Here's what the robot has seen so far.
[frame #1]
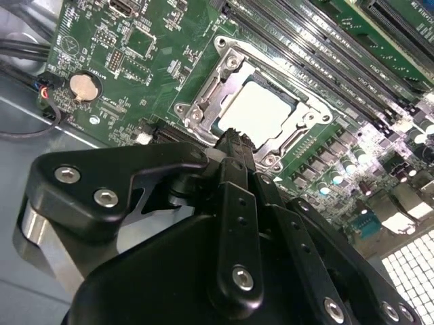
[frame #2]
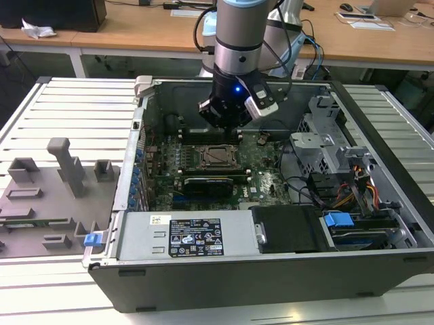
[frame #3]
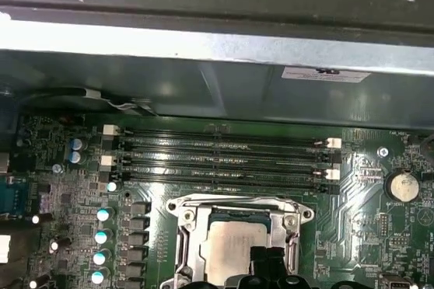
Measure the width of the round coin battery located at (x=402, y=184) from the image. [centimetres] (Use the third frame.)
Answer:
2.4 centimetres
